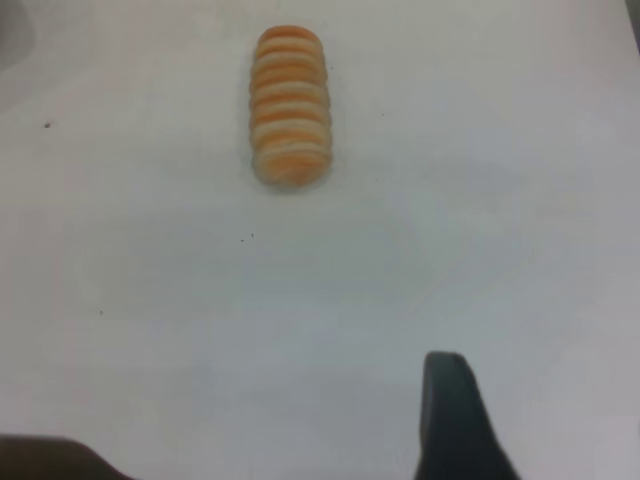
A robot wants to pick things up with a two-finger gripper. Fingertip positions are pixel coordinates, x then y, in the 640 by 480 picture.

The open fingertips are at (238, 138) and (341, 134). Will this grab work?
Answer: Yes

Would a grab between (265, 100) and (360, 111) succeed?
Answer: No

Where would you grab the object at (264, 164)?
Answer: [[237, 113], [341, 112]]

